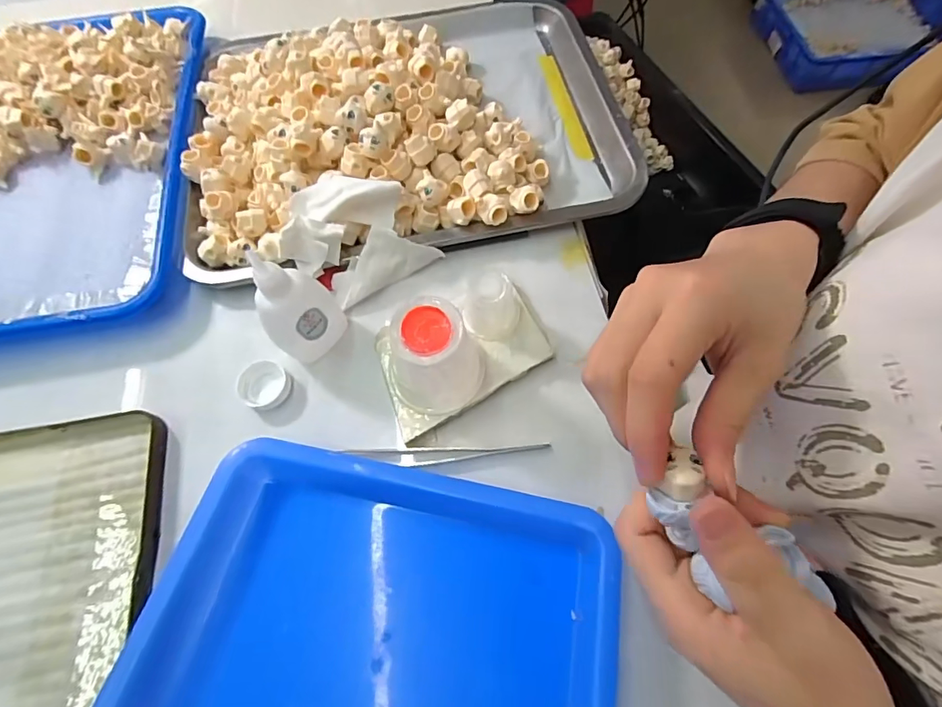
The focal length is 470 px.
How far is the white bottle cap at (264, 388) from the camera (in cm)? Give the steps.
Edges: (236, 385), (292, 385)
Physical size parallel to the image plane ≈ 3.5 cm
Size in the image = 292 − 236 = 56 px
Distance = focal length × physical size / size in the image = 470 × 3.5 / 56 = 29.4 cm
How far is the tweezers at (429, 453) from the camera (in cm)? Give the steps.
Edges: (340, 453), (550, 445)
Physical size parallel to the image plane ≈ 12.5 cm
Size in the image = √((550 − 340)² + (453 − 445)²) = 210 px
Distance = focal length × physical size / size in the image = 470 × 12.5 / 210 = 28.0 cm
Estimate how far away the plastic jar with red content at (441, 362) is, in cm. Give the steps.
Edges: (433, 296), (433, 414)
Physical size parallel to the image plane ≈ 6.8 cm
Size in the image = 414 − 296 = 118 px
Distance = focal length × physical size / size in the image = 470 × 6.8 / 118 = 27.1 cm
